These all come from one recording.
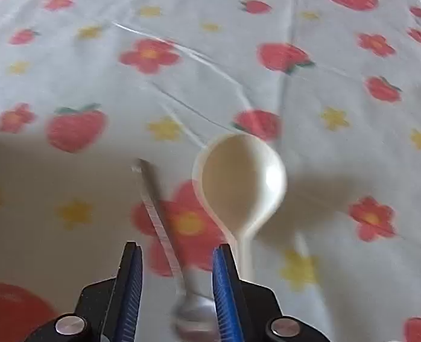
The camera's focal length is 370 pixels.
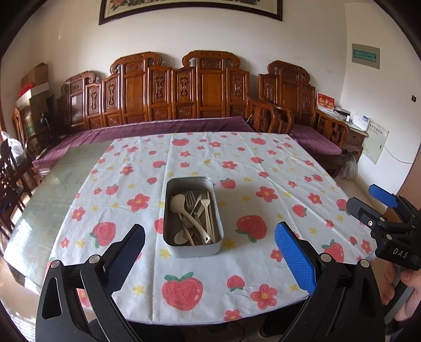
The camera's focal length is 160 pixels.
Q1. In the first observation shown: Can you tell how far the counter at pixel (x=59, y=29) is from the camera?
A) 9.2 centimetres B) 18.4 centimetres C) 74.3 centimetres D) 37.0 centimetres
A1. D

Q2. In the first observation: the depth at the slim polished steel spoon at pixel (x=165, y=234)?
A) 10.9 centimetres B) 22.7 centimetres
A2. B

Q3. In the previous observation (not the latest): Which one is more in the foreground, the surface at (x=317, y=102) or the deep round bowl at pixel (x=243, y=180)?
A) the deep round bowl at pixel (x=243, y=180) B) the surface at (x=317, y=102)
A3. A

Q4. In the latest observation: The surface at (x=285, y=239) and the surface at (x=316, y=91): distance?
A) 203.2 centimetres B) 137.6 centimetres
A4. A

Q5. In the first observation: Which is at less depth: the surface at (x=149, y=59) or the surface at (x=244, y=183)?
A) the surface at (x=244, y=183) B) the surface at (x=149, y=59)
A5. A

